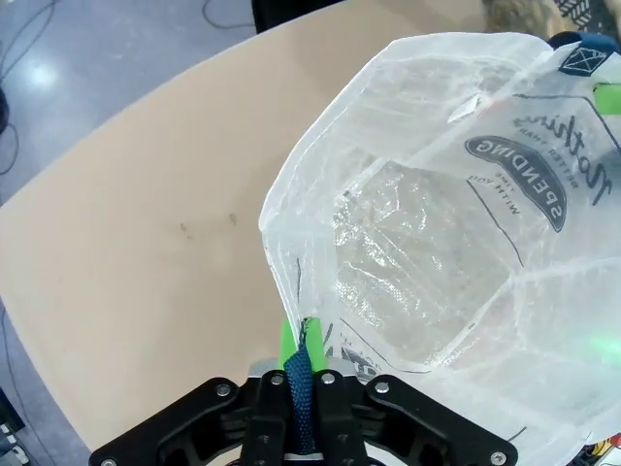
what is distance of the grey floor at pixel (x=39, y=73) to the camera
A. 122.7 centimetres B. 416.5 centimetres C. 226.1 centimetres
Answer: A
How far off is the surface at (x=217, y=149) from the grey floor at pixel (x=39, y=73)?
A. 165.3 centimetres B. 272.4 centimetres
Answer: A
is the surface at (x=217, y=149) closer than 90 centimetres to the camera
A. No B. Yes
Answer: B
